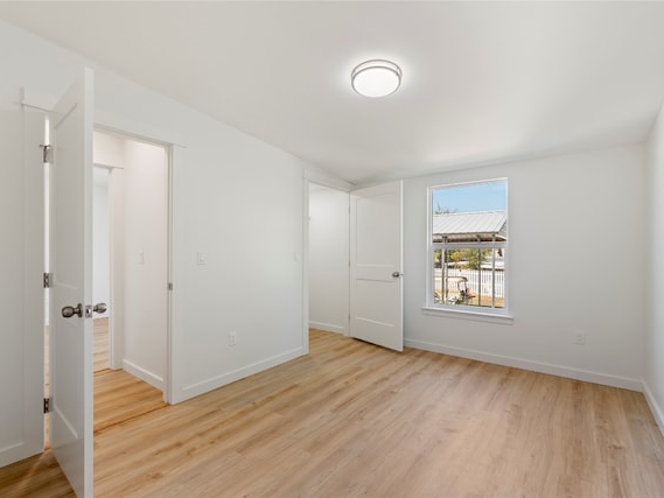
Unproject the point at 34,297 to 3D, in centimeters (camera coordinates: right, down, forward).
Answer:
(-174, 29, 186)

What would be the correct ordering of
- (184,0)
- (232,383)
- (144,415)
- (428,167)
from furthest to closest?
(428,167)
(232,383)
(144,415)
(184,0)

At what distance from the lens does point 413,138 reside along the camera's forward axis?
3104 millimetres

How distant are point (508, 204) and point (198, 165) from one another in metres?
3.18

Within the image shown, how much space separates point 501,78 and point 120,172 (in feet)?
11.3

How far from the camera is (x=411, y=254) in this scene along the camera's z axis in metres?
4.32

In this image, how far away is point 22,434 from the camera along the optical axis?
1.82 metres

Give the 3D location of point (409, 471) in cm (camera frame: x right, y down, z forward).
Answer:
(42, 123, 184)

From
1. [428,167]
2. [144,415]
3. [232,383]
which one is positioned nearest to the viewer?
[144,415]

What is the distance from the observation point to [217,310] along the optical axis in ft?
9.53

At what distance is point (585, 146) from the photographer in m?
3.13

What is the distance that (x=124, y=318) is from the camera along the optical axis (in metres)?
3.28

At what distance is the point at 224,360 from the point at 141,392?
72 cm

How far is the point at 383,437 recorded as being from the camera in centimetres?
216

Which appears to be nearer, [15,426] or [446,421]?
[15,426]

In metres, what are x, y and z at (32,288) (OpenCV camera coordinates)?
(-1.75, 0.23, 1.85)

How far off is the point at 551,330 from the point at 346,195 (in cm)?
292

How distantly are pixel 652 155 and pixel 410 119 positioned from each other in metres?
1.92

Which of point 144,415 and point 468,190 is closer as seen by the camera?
point 144,415

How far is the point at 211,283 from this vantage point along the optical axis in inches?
113

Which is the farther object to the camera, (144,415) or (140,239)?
(140,239)

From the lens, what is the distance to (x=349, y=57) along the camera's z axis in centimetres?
201

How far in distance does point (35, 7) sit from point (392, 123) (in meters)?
2.39
